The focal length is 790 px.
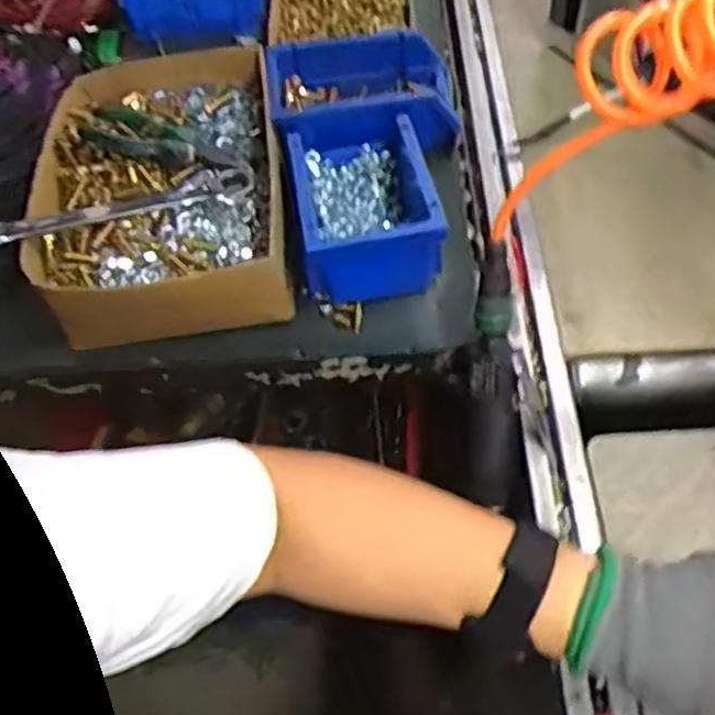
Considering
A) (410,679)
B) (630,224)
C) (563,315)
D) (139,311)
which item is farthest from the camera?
(410,679)

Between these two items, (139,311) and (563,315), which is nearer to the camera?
(139,311)

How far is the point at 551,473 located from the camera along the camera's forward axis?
54.1 centimetres

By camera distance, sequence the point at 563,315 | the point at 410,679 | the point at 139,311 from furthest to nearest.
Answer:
the point at 410,679
the point at 563,315
the point at 139,311

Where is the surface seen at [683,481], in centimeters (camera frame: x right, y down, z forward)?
(21.5, 8.1, 52.0)

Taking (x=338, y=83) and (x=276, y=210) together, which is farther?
(x=338, y=83)

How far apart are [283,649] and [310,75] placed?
2.732 ft

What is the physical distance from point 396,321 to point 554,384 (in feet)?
0.42

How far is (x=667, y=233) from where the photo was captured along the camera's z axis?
2.214 feet

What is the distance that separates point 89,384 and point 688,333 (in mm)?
449

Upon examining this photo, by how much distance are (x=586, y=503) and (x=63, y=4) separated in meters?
0.67

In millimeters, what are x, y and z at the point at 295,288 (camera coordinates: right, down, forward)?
(-48, -54, 615)

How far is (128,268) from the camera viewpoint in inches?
22.23

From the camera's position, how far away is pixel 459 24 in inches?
31.49

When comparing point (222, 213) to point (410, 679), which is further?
point (410, 679)

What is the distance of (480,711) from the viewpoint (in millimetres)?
1103

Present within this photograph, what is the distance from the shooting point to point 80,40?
742 millimetres

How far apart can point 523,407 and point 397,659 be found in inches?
28.72

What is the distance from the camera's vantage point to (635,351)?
1.942 feet

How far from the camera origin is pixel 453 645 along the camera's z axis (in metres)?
1.14

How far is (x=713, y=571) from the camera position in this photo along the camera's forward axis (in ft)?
1.23

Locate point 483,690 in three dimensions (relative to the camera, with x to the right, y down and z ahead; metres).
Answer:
(0.176, 0.463, 1.112)

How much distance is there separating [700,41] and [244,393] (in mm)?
381
